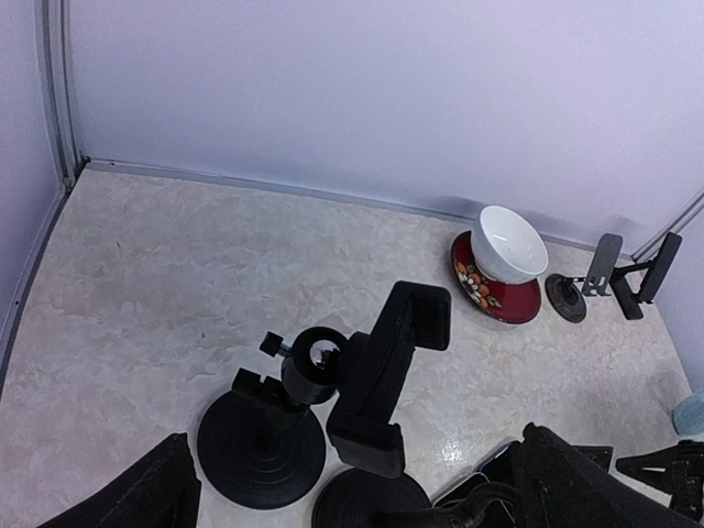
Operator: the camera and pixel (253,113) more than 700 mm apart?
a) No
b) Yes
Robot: a
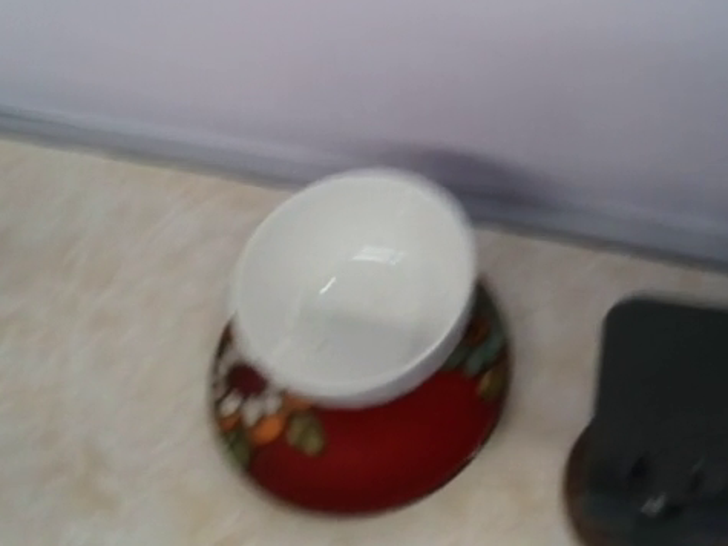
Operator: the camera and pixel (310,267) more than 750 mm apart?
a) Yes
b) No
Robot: b
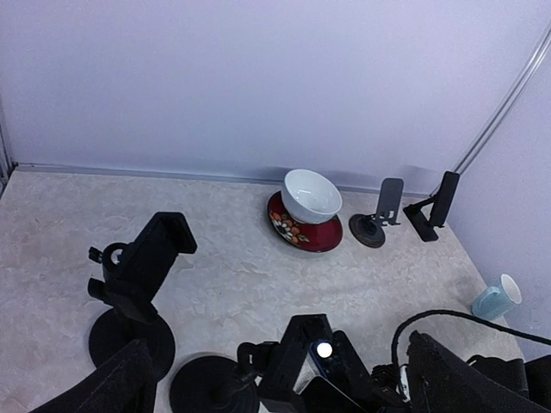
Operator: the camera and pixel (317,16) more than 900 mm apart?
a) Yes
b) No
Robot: b
